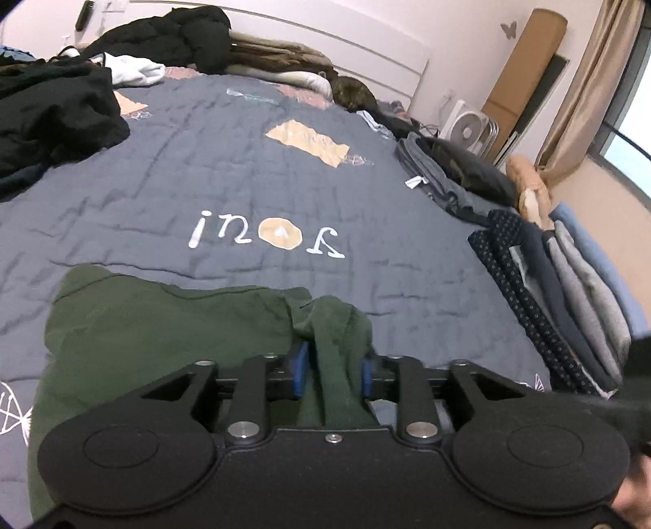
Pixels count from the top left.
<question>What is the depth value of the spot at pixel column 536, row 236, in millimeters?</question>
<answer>437 millimeters.</answer>
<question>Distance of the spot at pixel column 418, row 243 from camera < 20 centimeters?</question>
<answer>No.</answer>
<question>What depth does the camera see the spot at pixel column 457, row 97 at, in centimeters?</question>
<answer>164.6 centimeters.</answer>
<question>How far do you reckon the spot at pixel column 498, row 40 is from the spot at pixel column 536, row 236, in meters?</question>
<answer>1.885 meters.</answer>
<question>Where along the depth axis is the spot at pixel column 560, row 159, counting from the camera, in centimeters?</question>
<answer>113.4 centimeters.</answer>
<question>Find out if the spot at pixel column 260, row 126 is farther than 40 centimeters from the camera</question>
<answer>Yes.</answer>
